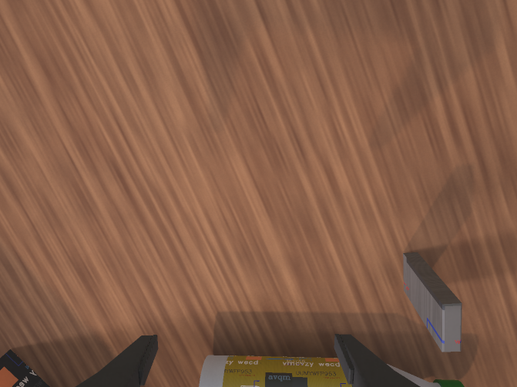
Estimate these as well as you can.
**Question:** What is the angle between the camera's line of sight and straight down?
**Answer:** 14°

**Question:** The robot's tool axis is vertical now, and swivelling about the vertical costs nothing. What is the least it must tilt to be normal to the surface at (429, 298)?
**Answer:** 90°

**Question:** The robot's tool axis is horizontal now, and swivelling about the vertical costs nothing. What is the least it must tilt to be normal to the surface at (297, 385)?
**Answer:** 31°

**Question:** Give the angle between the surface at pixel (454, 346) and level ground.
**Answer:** 0°

